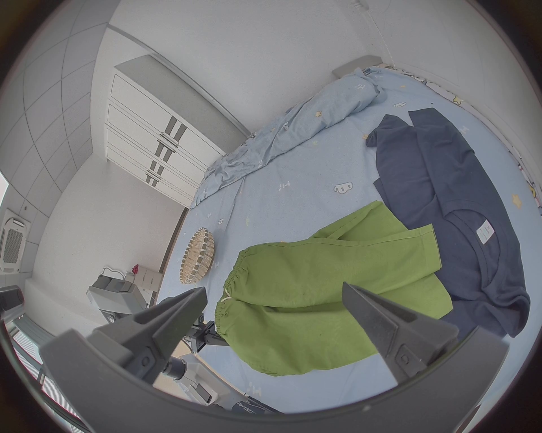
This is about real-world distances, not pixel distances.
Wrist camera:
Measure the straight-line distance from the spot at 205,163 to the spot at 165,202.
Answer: 7.2 feet
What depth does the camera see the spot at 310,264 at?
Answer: 0.9 feet
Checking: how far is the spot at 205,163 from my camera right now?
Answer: 5.0 feet
